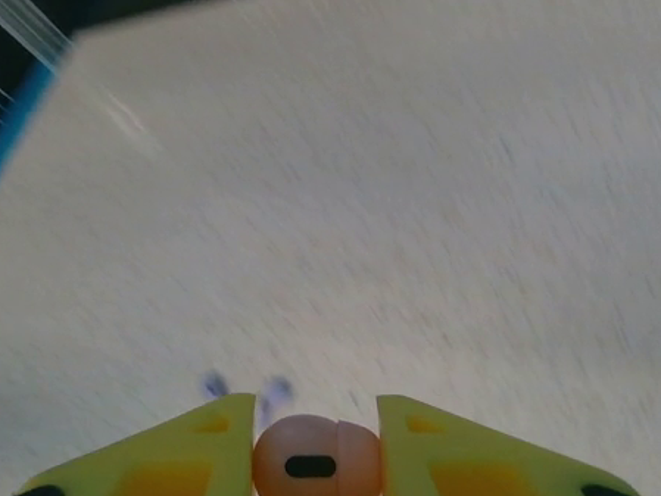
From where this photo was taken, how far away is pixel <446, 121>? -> Looking through the camera, pixel <446, 121> is about 44.5 centimetres away.
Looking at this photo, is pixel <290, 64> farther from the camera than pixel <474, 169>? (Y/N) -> Y
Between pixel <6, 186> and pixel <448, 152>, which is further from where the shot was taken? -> Of pixel <448, 152> and pixel <6, 186>, the camera is farther from pixel <6, 186>.
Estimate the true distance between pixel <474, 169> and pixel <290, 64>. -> Measured in 3D, the distance from pixel <474, 169> to pixel <290, 64> is 24.0 centimetres.
